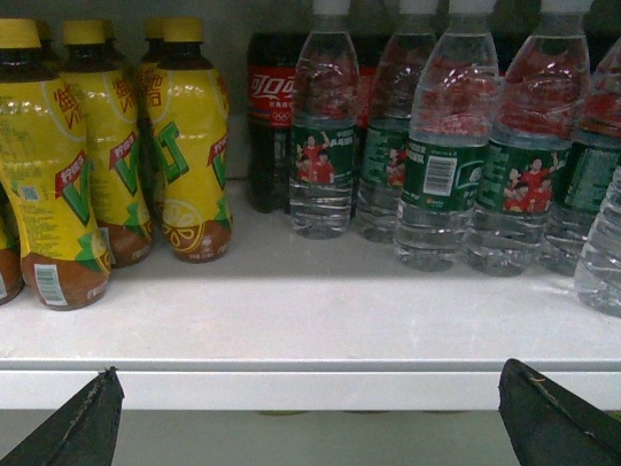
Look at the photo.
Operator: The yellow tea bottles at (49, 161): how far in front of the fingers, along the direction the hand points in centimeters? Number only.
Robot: 23.5
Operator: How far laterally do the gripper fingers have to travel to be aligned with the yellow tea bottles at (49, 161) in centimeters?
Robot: left: 15.2
